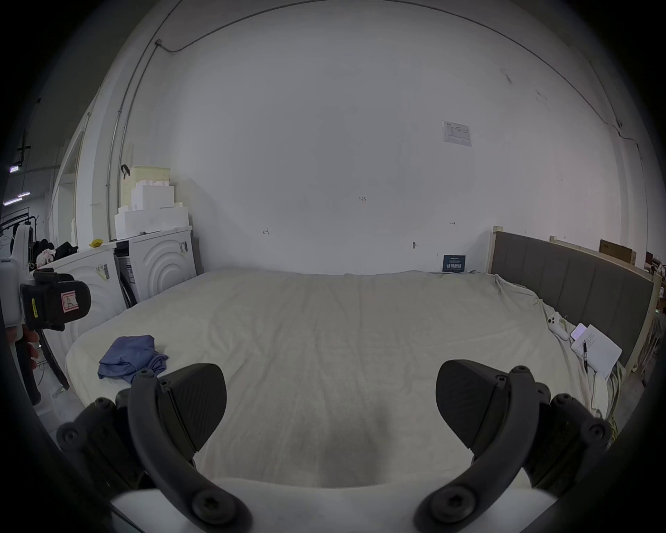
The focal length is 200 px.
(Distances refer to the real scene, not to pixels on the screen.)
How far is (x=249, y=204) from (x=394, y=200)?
94.9 centimetres

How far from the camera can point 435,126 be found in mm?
972

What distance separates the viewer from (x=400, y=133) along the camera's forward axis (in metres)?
1.02

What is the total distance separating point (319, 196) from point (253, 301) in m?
0.74

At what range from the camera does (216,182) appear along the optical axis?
1.21m

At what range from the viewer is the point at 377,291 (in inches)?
35.75

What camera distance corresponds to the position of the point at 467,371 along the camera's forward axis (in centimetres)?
6.2

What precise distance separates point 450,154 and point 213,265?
75.00 inches

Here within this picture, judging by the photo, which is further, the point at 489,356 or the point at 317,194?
the point at 317,194

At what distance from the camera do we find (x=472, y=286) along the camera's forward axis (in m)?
0.87

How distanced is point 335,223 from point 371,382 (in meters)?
0.97

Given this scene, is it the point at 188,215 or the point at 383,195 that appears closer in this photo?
the point at 383,195

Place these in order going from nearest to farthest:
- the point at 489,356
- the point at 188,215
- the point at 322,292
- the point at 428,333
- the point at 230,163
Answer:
the point at 489,356
the point at 428,333
the point at 322,292
the point at 230,163
the point at 188,215

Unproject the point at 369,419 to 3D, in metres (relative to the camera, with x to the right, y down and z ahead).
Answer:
(0.069, 0.288, 0.298)

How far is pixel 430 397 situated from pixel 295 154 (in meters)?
1.35

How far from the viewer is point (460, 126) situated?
94.1 centimetres

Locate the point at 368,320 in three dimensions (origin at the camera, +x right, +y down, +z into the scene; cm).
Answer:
(12.2, 18.2, 65.5)

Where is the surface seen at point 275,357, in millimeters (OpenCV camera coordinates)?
(-151, 238, 468)

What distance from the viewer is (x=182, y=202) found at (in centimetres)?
116.7

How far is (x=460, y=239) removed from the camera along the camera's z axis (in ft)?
3.76

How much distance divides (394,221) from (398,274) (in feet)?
1.07

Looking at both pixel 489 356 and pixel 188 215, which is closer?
pixel 489 356

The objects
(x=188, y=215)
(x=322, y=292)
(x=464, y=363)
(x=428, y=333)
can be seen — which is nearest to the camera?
(x=464, y=363)
